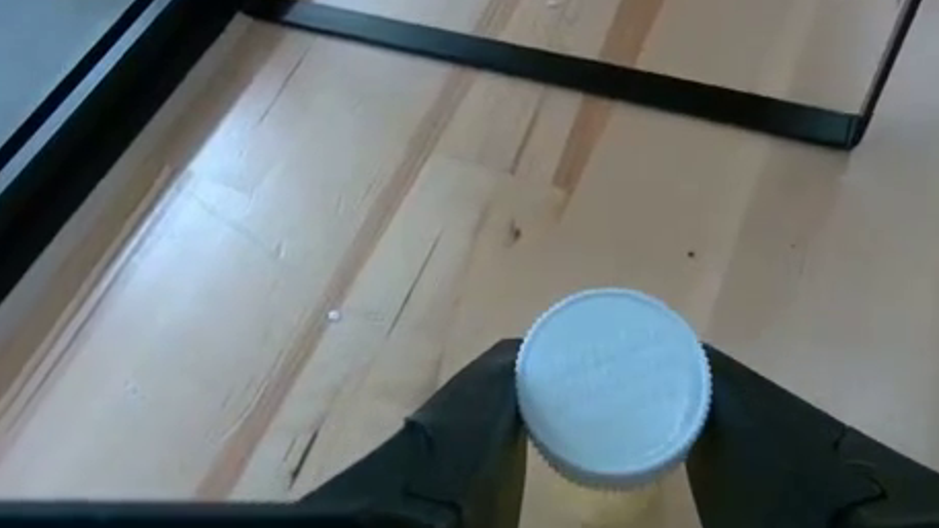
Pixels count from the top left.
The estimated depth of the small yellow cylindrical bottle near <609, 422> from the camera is 8.6 cm.
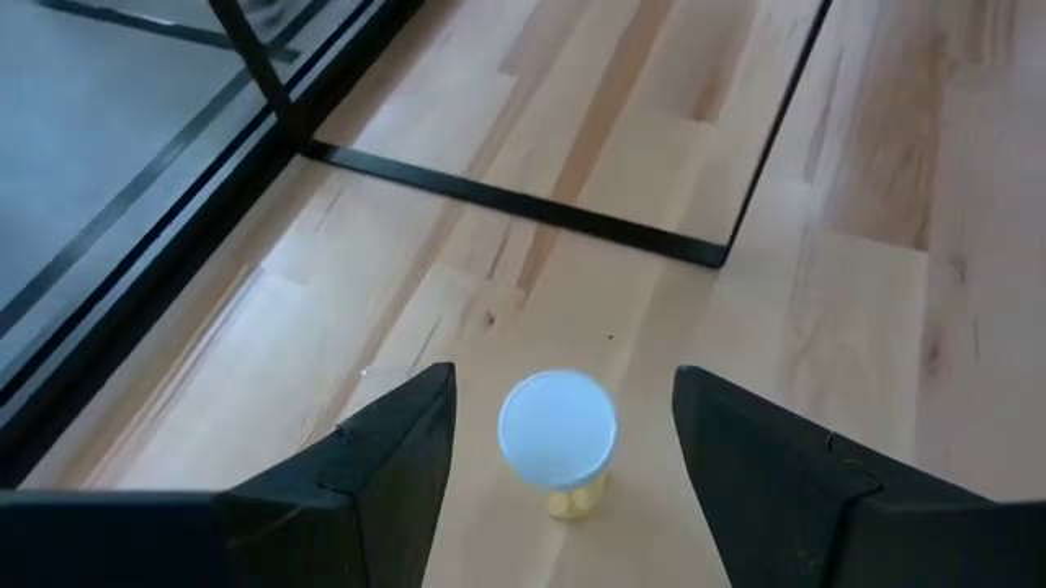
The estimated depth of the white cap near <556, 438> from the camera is 11.5 cm.
